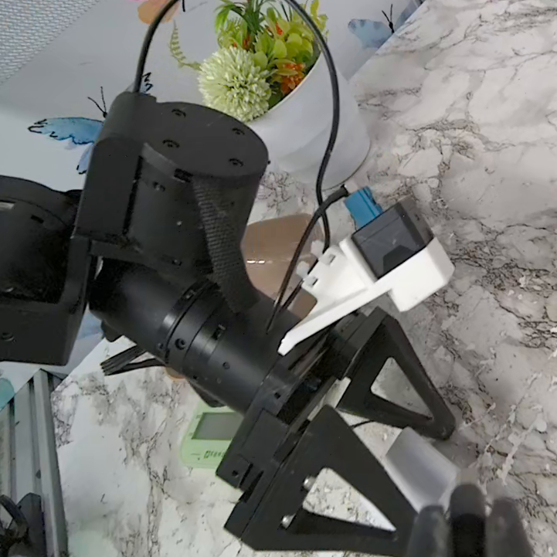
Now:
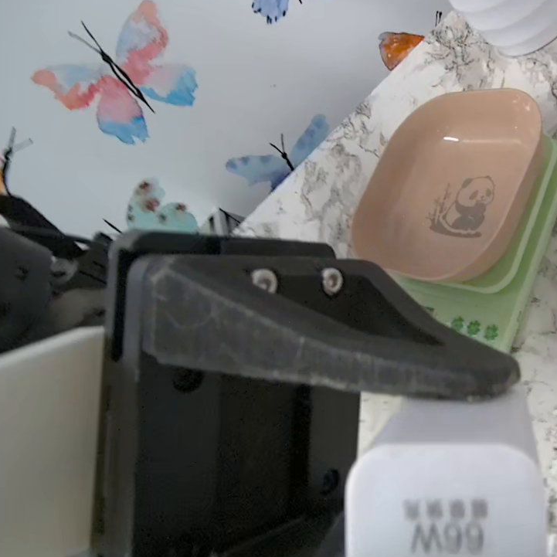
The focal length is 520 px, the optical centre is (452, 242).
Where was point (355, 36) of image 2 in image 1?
hidden
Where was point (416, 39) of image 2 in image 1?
hidden
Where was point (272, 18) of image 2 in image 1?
hidden
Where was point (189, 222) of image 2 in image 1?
[5, 387]
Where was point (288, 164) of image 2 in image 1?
hidden
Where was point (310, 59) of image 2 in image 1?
hidden
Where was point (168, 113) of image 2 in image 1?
out of view
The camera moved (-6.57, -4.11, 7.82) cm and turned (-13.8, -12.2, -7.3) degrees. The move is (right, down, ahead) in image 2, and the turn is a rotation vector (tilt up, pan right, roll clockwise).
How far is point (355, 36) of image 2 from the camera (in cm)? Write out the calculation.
Same point in image 1: hidden, so can't triangulate
Depth by eye ≈ 65.2 cm
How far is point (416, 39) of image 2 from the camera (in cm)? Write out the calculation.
Same point in image 1: hidden, so can't triangulate
Depth by eye ≈ 68.4 cm
